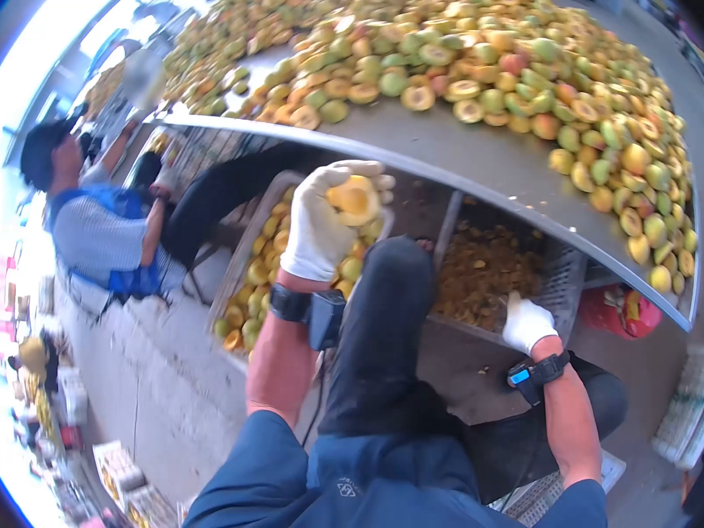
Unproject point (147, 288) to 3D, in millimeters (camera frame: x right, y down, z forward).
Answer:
(-662, 72, 684)

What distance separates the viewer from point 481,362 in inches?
28.45

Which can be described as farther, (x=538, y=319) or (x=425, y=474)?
(x=538, y=319)

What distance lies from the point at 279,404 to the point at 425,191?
0.745 metres

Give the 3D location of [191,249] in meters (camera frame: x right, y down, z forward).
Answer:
(-0.471, -0.046, 0.689)

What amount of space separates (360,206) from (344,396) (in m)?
0.289

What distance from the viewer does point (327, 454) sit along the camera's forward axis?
0.367 metres

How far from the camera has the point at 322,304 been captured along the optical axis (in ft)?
0.887

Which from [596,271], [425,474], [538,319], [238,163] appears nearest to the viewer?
[425,474]

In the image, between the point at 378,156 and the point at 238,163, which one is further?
the point at 238,163

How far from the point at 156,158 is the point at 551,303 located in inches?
57.53

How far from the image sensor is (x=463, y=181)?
40.2 cm

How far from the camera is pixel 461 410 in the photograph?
675 mm

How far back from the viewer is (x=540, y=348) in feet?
1.043

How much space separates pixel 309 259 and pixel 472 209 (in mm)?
676

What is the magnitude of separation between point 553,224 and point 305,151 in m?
0.810

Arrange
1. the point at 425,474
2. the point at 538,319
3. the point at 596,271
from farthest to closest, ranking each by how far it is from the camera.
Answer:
1. the point at 596,271
2. the point at 538,319
3. the point at 425,474

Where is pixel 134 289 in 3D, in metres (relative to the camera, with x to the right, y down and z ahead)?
(-0.683, 0.072, 0.639)

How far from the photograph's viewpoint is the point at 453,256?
75.8cm

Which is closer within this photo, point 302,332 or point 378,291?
point 302,332

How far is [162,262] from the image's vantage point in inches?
26.12

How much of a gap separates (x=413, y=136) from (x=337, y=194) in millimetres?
296

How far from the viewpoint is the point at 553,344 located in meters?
0.311
